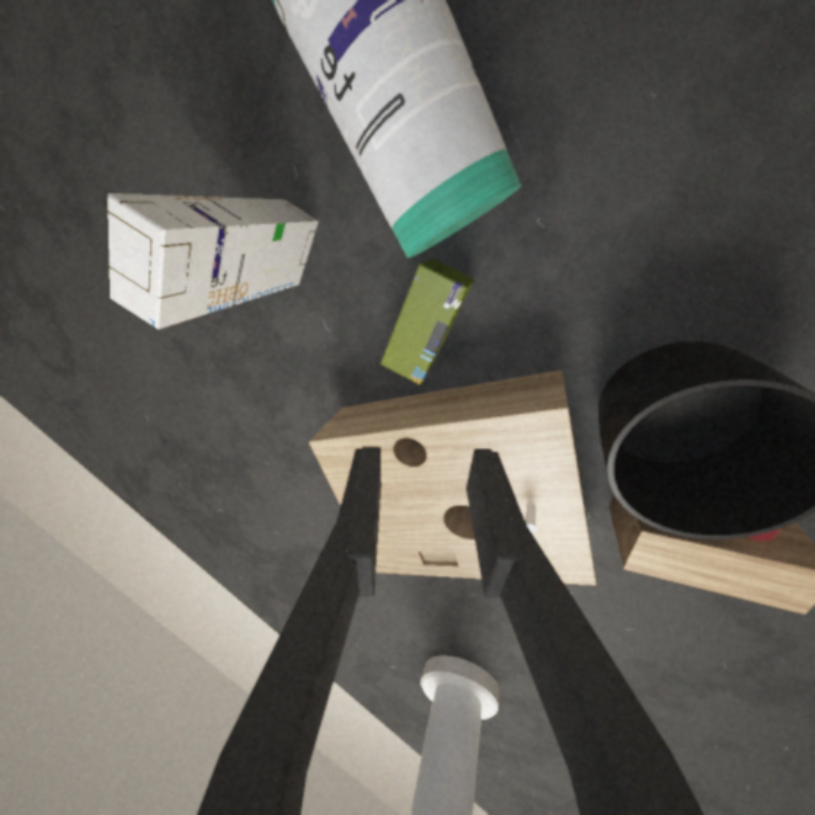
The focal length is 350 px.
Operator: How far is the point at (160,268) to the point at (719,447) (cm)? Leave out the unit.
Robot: 29.8
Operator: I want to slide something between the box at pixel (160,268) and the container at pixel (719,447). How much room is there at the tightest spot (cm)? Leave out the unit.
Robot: 19.8
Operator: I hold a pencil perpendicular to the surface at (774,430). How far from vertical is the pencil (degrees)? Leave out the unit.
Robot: 86
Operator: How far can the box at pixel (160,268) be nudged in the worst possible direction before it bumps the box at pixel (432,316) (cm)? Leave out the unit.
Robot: 7.5
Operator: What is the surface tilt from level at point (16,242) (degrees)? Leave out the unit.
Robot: 0
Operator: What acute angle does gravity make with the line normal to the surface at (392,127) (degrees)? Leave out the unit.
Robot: 6
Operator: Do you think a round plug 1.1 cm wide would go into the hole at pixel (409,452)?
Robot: yes
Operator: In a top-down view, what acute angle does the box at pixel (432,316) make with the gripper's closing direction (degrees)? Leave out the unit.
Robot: 70
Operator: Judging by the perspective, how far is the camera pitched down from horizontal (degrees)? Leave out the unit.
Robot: 56
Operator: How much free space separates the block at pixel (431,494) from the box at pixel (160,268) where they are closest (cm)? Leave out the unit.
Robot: 9.6
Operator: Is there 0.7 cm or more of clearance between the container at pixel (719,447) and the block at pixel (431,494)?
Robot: yes
